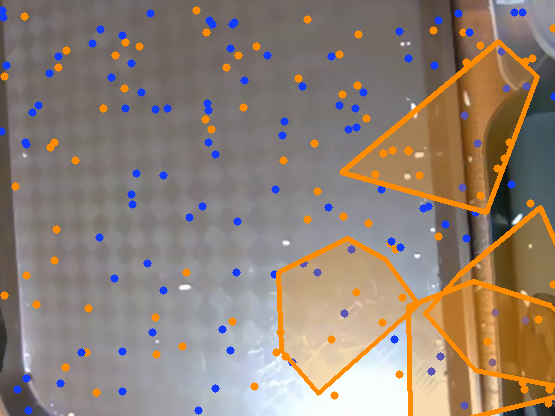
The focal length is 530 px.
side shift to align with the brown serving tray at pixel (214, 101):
2.4 cm to the left.
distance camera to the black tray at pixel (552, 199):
22.6 cm.
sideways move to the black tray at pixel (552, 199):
12.8 cm to the right.
